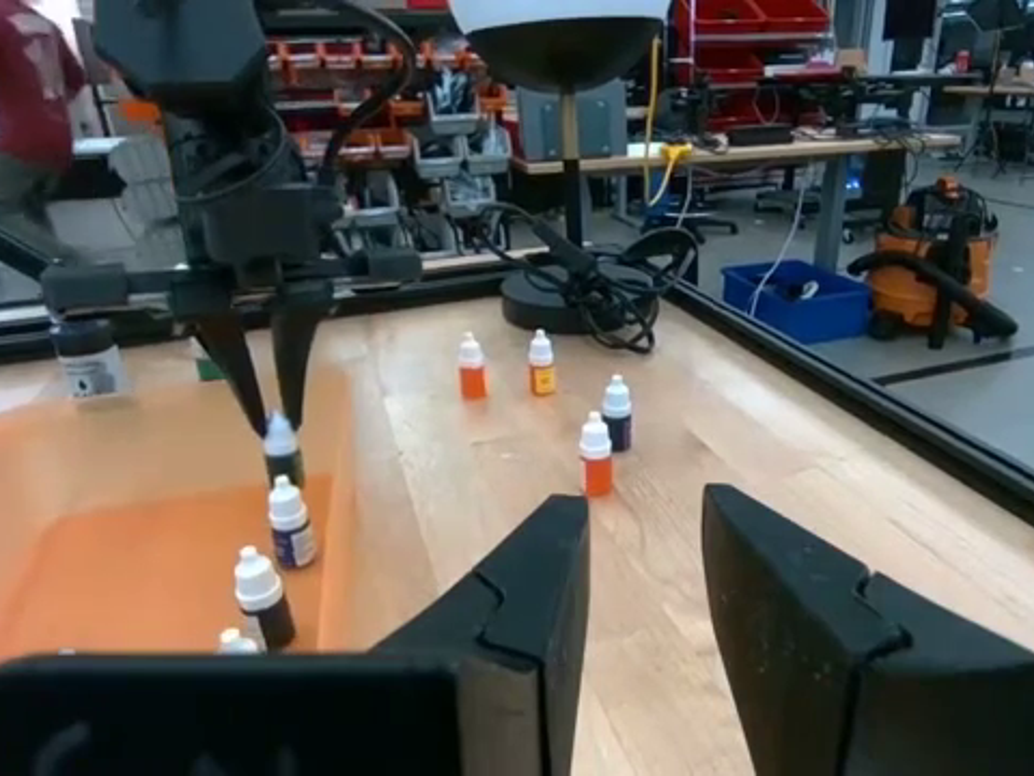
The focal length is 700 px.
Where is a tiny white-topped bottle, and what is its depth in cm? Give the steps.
Pixel: (296, 542)
Edges: (280, 474), (299, 567)
Size in the image = √((299 - 280)² + (567 - 474)²) = 95 px
Physical size ≈ 4.8 cm
Depth = focal length × physical size / size in the image = 700 × 4.8 / 95 = 35.4 cm
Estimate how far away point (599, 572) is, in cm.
33.7
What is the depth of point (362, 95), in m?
2.14
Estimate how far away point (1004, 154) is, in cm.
510.5
